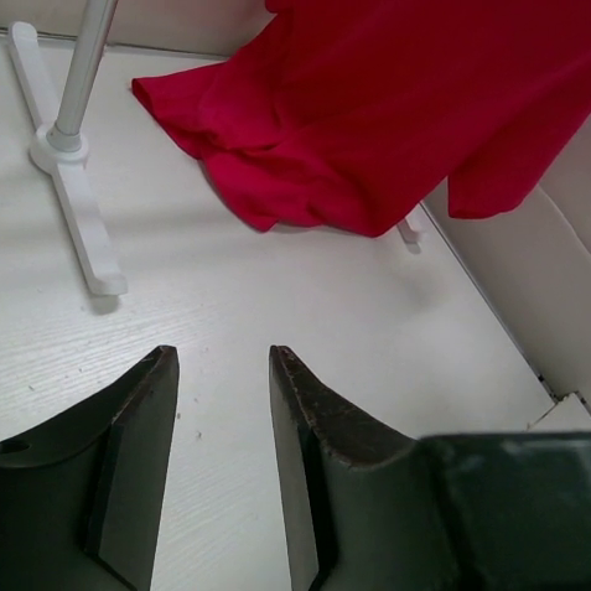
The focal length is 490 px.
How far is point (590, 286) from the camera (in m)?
0.72
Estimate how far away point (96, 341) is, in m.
0.45
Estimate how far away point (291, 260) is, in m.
0.62
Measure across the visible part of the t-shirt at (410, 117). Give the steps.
Real size ≈ 50.3 cm
Edges: (153, 117), (587, 117)
Apparent size = 587 - 153 = 434 px
